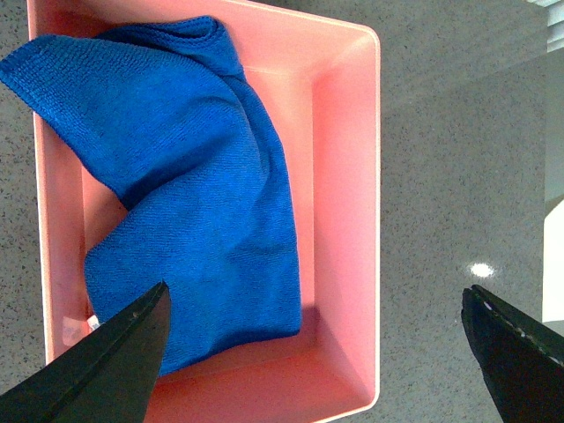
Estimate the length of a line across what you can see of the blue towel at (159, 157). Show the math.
Physical size: about 28.1 cm
Endpoints: (108, 32), (235, 344)
Size in pixels = sqrt((235 - 108)^2 + (344 - 32)^2) = 337 px
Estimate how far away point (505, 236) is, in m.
0.52
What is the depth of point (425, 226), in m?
0.45
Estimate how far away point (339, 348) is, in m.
0.34
